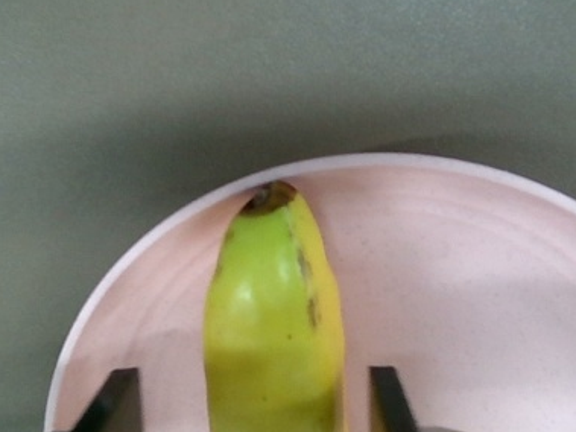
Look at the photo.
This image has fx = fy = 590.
estimated 3D distance, the point at (x=471, y=2) to the point at (x=525, y=336) = 0.096 m.
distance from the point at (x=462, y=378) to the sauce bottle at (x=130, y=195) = Sauce bottle not visible.
the pink plate at (x=532, y=314) depth value = 0.169 m.
deeper of the point at (x=69, y=160) and the banana = The point at (x=69, y=160).
